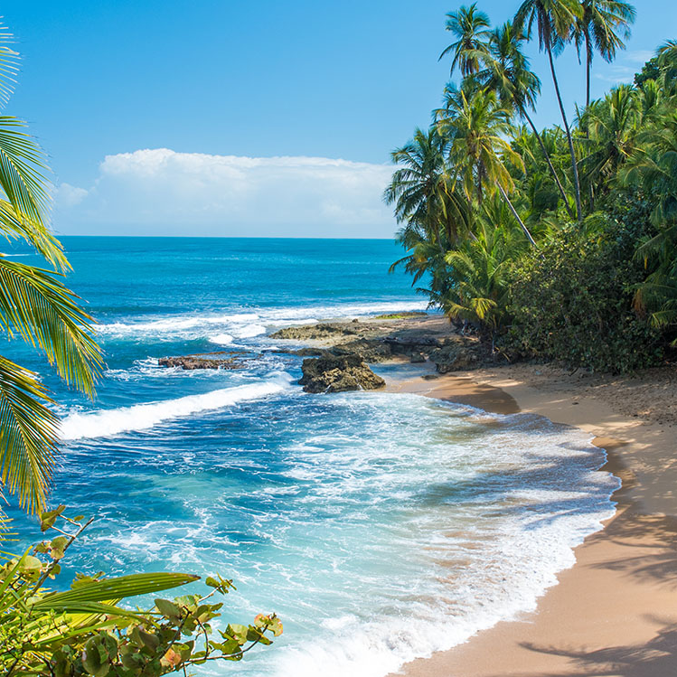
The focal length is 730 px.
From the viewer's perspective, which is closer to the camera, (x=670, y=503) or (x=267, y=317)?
(x=670, y=503)

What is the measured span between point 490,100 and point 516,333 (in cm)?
1096

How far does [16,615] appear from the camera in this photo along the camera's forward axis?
107 inches

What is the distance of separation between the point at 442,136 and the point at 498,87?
13.8 ft

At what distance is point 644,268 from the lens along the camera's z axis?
65.8 ft

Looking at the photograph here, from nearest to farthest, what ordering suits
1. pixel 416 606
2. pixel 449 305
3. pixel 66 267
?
pixel 66 267
pixel 416 606
pixel 449 305

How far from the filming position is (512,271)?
24.2 meters

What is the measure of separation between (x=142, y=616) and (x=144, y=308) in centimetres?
5622

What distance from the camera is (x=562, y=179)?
38107 mm

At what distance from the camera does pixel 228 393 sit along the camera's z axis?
25.9 meters

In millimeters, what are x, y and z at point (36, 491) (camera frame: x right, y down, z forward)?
(-2183, 1108, 5526)

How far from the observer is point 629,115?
29173 millimetres

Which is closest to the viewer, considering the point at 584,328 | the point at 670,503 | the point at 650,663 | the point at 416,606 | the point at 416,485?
the point at 650,663

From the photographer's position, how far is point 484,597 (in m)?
9.02

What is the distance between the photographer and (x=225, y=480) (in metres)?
15.9

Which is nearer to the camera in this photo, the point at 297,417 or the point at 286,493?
the point at 286,493

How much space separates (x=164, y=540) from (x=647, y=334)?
14115 mm

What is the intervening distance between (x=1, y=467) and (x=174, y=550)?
7.10m

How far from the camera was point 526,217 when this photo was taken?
35581 mm

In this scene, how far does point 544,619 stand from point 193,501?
26.9ft

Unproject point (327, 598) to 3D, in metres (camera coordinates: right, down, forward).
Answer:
(-0.12, 3.36, 9.53)

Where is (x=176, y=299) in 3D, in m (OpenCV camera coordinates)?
(-13.96, -3.43, 64.55)

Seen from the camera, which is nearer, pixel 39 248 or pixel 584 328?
pixel 39 248
